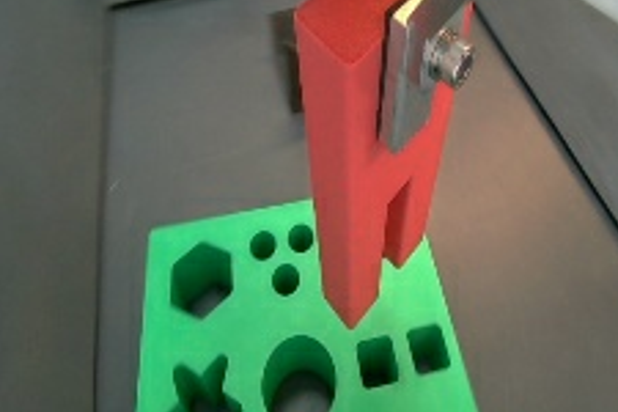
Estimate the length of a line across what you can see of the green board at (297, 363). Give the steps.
Physical span ≈ 23.0 cm
Edge pixels: (141, 363), (460, 363)
Apparent span = 460 − 141 = 319 px
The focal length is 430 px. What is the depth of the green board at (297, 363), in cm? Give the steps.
Distance from the camera = focal length × physical span / apparent span = 430 × 23.0 / 319 = 31.0 cm
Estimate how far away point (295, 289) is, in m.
0.37
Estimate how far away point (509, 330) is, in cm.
37.8
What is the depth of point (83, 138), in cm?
44.8
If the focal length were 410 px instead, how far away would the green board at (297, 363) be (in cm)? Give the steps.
Distance from the camera = focal length × physical span / apparent span = 410 × 23.0 / 319 = 29.6 cm
